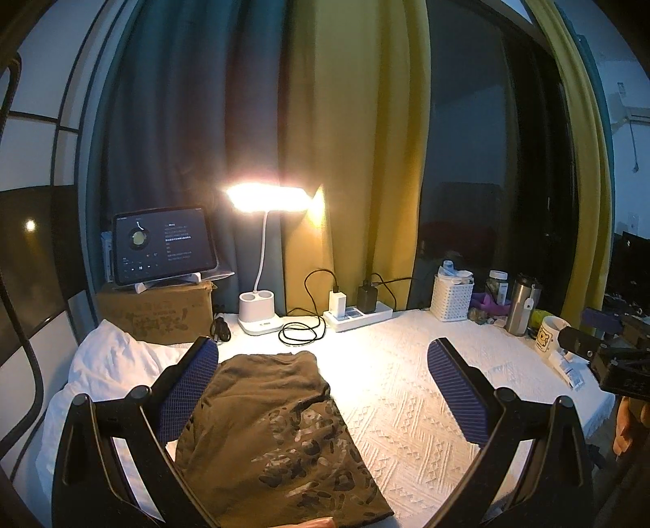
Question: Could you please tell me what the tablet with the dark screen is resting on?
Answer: The tablet is resting on a brown cardboard box.

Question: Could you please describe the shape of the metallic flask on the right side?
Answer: The flask is roughly cylindrical.

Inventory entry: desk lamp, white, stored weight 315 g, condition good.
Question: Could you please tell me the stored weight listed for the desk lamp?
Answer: The listed stored weight for the desk lamp is 315 g.

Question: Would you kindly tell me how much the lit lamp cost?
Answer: Sorry, the photo can't show its price.

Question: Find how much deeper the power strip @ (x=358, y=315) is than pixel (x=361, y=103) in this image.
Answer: 14.0 centimetres

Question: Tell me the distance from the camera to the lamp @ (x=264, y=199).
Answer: 48.4 centimetres

